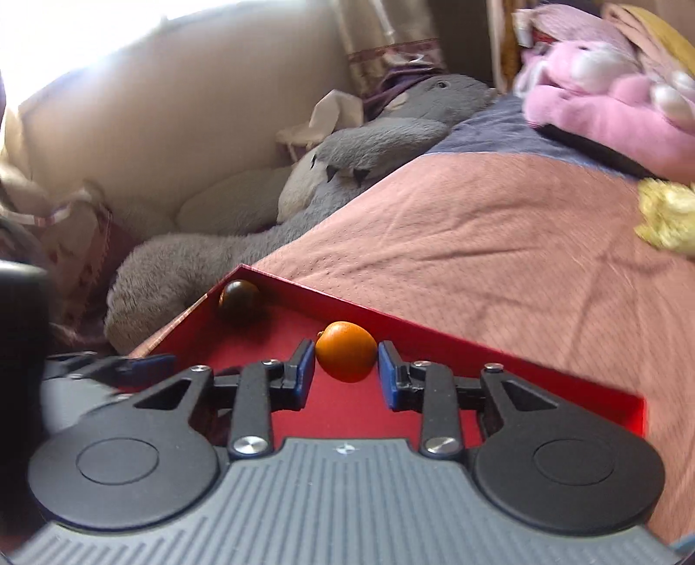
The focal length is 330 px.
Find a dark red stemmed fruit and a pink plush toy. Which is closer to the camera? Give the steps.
Dark red stemmed fruit: pixel (239, 299), depth: about 25.8 cm
Pink plush toy: pixel (585, 89), depth: about 34.3 cm
Comparison: 25.8 < 34.3
Closer: dark red stemmed fruit
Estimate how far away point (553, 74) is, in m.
0.404
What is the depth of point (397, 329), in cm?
21.2
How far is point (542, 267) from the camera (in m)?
0.252
